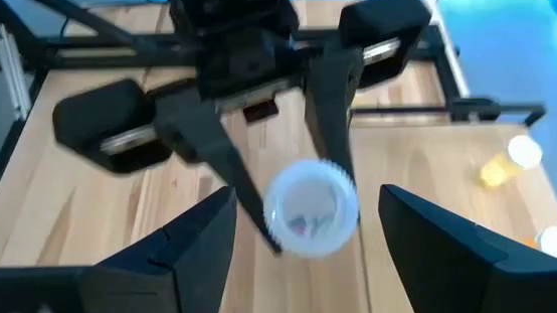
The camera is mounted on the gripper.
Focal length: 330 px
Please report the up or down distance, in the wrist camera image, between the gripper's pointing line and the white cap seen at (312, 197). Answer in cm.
Down: 0.6 cm
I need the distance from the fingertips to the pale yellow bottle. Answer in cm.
About 25.8 cm
